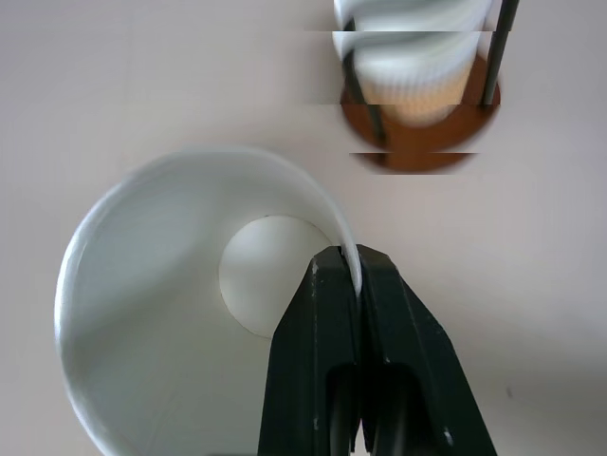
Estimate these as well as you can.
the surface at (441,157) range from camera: 0.233m
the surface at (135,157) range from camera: 0.322m
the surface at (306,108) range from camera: 0.271m
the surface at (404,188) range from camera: 0.238m
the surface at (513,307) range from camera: 0.207m
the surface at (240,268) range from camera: 0.143m
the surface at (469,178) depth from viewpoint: 0.227m
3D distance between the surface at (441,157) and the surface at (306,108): 0.101m
